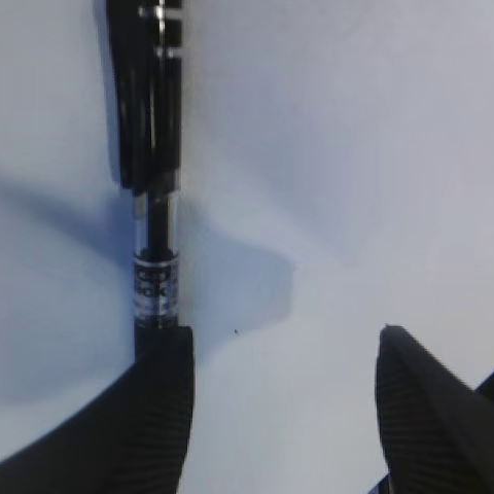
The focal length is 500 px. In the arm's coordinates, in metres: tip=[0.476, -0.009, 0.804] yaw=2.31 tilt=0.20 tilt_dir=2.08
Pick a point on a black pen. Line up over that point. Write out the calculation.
Black pen: at (145, 30)
Spot straight below the gripper: (265, 295)
Offset right in the picture ≈ -0.026 m
Offset up in the picture ≈ 0.072 m
Picture right, in the arm's axes = (cos(yaw), sin(yaw)) = (cos(2.31), sin(2.31)) = (-0.674, 0.739)
Picture up, in the arm's axes = (-sin(yaw), cos(yaw)) = (-0.739, -0.674)
Move = offset right × picture right + offset up × picture up = -0.026 × (-0.674, 0.739) + 0.072 × (-0.739, -0.674) = (-0.036, -0.068) m
Goal = tip + move = (0.476, -0.009) + (-0.036, -0.068) = (0.440, -0.077) m
Length of the move = √((-0.036)² + (-0.068)²) = 0.077 m
Lined up before moving (within 0.02 m)? 0.077 ≥ 0.02, so no
